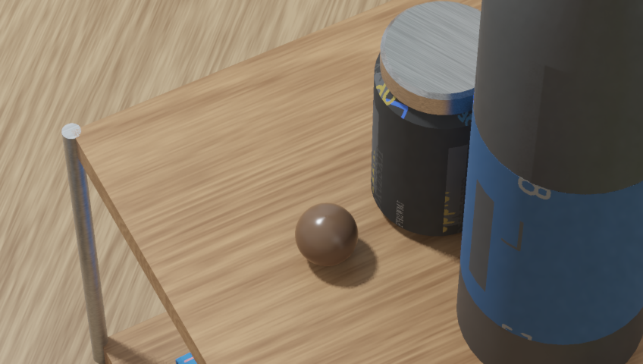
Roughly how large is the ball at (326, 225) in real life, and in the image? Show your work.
Actual span ~ 2.9 cm
Edges: (326, 202), (326, 265)
Span in pixels = 265 - 202 = 63 px
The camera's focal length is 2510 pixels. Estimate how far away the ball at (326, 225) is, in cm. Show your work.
Distance from the camera = focal length * actual span / span in pixels = 2510 * 2.9 / 63 = 115.5 cm
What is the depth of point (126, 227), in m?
1.196
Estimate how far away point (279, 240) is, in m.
1.189
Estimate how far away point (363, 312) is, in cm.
116.5
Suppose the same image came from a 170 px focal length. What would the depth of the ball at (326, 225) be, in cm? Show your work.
Distance from the camera = focal length * actual span / span in pixels = 170 * 2.9 / 63 = 7.8 cm
